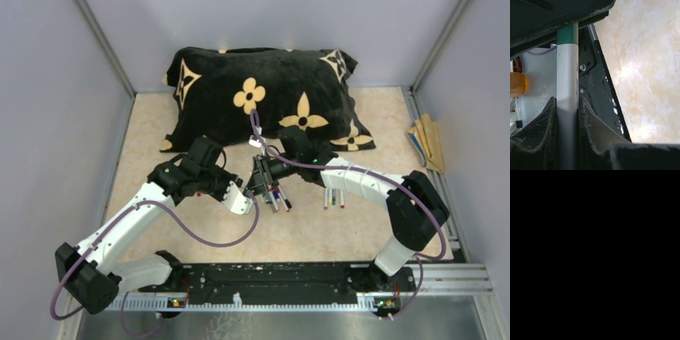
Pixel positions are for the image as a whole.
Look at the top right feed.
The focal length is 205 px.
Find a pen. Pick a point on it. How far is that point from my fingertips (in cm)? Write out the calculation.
Where the fingertips would meet: pixel (570, 102), depth ~ 14.9 cm
Pen: pixel (567, 73), depth ~ 11.5 cm
Ahead = object depth - fingertip depth = 11.5 - 14.9 = -3.4 cm
Right of the fingertips ~ 0.0 cm
Down from the fingertips ~ -2.1 cm
Total distance = sqrt(ahead**2 + right**2 + down**2) = sqrt((-3.4)**2 + 0.0**2 + (-2.1)**2) = 4.0 cm
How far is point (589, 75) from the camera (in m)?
0.426
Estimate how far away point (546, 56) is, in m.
0.602
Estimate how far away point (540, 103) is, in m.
0.641
